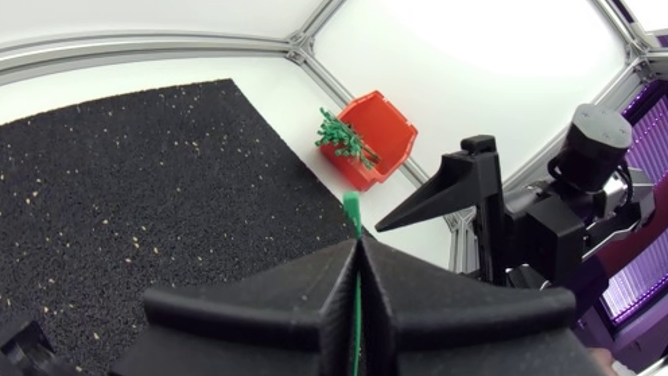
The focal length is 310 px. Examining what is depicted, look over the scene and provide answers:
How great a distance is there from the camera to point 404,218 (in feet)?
0.692

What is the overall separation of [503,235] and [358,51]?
0.716m

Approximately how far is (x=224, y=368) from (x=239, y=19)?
0.683 m

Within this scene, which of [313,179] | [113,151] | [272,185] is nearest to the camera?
[113,151]

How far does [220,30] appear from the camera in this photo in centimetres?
55.1

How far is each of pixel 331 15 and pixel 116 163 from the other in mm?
714

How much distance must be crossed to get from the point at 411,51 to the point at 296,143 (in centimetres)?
42.4

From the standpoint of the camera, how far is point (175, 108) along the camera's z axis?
378mm

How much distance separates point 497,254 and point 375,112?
1.835ft

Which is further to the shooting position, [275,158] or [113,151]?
[275,158]

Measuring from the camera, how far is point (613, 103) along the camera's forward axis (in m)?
0.528

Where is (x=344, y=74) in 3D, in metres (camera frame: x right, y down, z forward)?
(0.026, -0.320, 0.824)

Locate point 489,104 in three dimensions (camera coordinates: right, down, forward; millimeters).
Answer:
(405, -214, 702)

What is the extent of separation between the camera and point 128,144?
11.52 inches

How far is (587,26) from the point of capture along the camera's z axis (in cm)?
50.3

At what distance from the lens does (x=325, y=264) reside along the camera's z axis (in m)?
0.074

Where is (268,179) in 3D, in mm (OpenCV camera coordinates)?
(-93, -11, 429)

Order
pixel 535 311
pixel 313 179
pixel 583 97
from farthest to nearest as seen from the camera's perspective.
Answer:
pixel 583 97 → pixel 313 179 → pixel 535 311

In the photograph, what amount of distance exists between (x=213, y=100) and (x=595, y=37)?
0.914 meters

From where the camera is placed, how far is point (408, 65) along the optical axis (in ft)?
2.452

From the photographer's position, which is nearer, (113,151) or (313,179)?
(113,151)

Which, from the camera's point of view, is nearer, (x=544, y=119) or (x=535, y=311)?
(x=535, y=311)

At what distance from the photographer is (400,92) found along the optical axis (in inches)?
30.85
